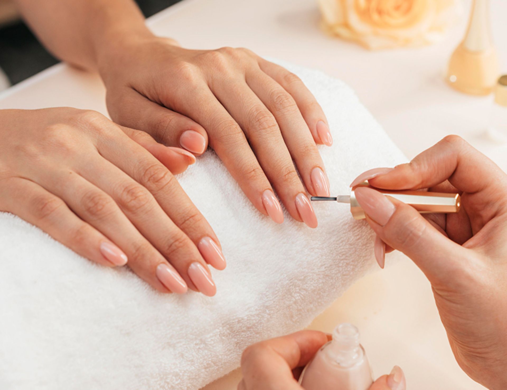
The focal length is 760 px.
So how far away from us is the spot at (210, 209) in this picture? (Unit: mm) Along the camera's viewing axis, the spot at (210, 209) is 458 mm out.
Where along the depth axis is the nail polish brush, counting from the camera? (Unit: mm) The distance between the lens and the nail polish brush is 444 mm.
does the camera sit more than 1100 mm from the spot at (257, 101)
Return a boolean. false
